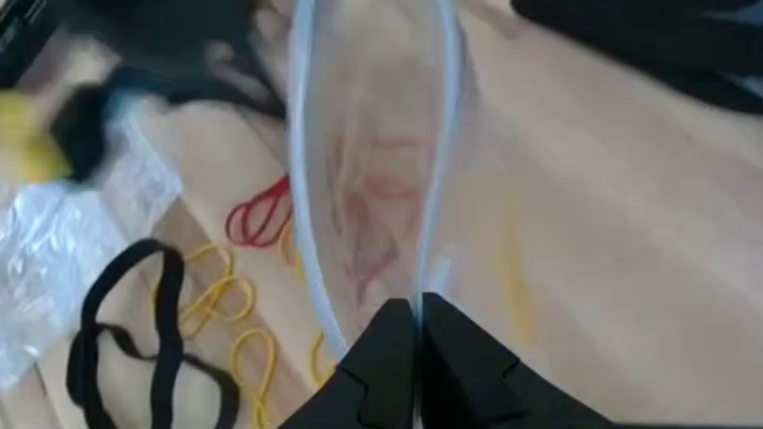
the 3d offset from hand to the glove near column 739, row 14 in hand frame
0.148 m right, 0.063 m up and 0.144 m forward from the fingertips.

